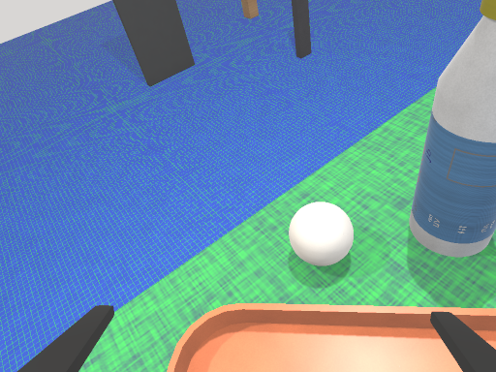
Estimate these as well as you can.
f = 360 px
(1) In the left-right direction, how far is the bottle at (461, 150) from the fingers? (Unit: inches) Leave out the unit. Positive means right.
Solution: 3.8
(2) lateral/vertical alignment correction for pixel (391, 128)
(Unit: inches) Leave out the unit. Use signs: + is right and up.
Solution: [4.5, 1.2]
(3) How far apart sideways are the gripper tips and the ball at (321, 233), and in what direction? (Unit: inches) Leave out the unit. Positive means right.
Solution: 1.3
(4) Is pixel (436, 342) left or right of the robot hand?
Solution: right
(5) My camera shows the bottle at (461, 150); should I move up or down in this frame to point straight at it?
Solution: up
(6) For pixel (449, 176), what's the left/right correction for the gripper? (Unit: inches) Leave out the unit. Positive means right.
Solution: 3.9
